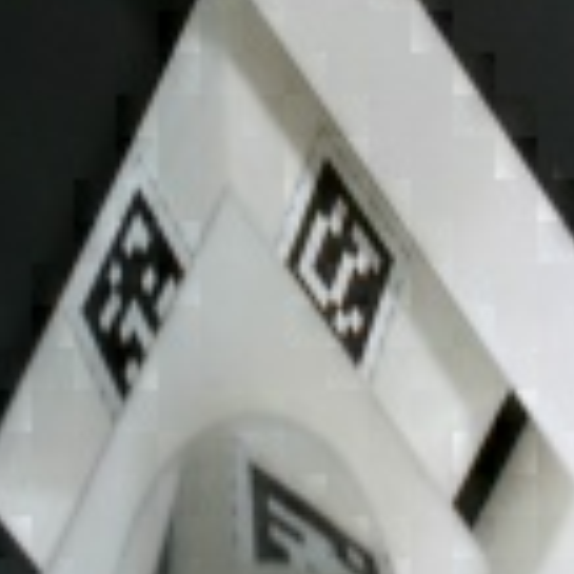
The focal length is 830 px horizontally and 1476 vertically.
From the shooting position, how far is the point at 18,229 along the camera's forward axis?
0.621 feet

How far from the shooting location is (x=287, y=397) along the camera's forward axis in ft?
0.438

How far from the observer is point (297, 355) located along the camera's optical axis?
13.3 cm

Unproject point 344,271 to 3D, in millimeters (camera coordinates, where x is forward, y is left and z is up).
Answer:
(179, -13, 2)

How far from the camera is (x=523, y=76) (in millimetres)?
192

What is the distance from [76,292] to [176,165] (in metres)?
0.028

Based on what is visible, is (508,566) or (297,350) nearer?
(297,350)

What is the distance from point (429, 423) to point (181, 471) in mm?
79

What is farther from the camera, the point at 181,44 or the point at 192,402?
the point at 181,44

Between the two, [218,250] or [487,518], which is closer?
[218,250]

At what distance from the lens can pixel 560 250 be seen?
166mm

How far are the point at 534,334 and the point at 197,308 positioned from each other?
2.92 inches

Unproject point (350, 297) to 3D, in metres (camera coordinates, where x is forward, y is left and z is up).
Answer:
(0.179, -0.014, -0.001)

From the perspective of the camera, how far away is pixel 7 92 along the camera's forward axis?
0.186 metres

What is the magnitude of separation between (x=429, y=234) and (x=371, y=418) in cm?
3.7

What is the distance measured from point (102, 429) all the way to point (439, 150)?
3.06 inches

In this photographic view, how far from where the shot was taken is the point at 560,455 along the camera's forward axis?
171mm

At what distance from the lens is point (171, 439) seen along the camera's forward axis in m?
0.133

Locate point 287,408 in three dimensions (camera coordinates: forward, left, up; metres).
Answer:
(0.134, 0.000, -0.011)

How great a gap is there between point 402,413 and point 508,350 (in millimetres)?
27

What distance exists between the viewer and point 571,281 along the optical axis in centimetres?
16.7
